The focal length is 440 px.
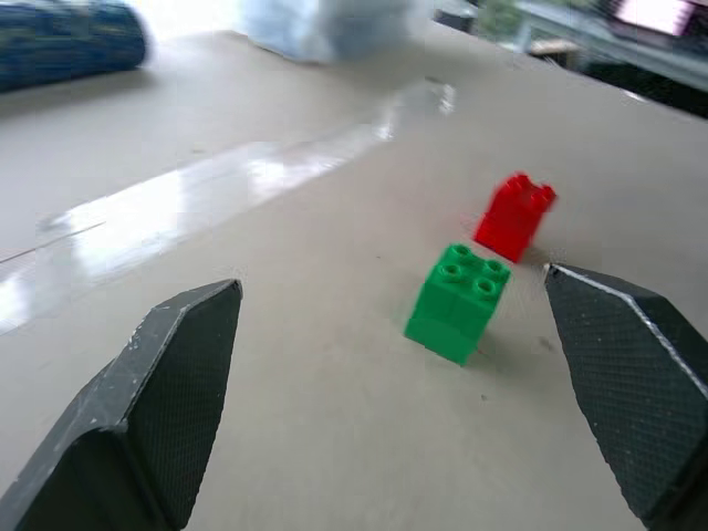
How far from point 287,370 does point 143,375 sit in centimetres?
11.6

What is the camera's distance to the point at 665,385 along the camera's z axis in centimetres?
6.4

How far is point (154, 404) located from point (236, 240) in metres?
0.173

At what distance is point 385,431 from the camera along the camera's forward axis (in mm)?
162

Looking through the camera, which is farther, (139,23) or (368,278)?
(139,23)

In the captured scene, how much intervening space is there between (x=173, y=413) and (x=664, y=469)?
0.245 feet

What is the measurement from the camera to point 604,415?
79 mm

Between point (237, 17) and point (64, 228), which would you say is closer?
point (64, 228)

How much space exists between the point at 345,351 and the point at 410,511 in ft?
0.223

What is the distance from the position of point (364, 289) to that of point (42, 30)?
0.281 meters

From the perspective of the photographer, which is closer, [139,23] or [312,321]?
[312,321]

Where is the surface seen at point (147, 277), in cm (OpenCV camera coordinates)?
(-9.6, 0.5, 20.2)

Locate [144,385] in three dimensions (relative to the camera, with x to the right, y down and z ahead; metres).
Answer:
(-0.029, 0.017, 0.061)

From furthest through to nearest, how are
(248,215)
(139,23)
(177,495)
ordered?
(139,23)
(248,215)
(177,495)

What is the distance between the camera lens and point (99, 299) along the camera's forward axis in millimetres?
188

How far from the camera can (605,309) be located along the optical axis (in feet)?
0.260

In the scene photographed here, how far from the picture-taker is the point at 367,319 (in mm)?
204

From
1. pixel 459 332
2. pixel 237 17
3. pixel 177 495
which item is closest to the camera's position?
pixel 177 495

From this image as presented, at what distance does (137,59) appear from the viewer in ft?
1.136

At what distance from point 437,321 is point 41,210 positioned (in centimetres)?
20.7

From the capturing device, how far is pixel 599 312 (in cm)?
8.2

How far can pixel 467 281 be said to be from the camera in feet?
0.605

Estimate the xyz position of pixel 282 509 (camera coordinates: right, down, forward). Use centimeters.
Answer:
(-2.2, 7.5, 13.4)
